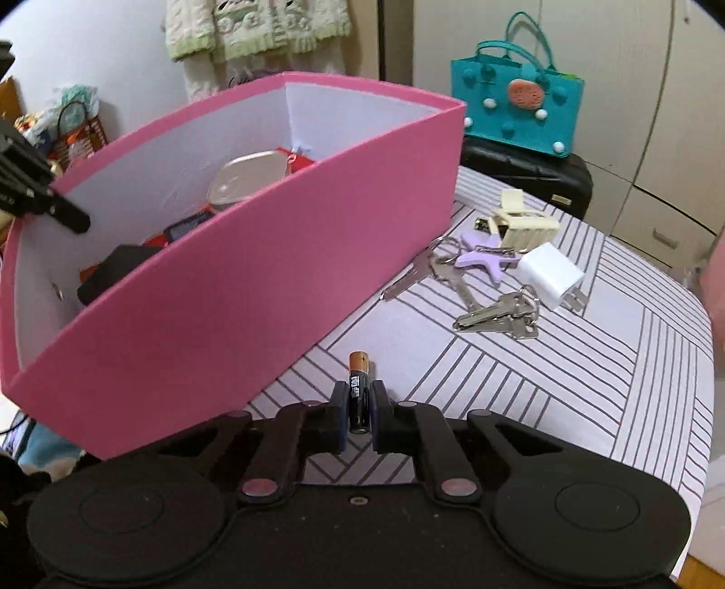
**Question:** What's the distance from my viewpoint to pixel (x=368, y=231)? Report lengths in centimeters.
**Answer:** Approx. 18 centimeters

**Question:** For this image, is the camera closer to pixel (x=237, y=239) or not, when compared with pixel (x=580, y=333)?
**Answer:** Yep

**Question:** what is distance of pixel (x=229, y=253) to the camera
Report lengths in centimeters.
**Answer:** Approx. 12 centimeters

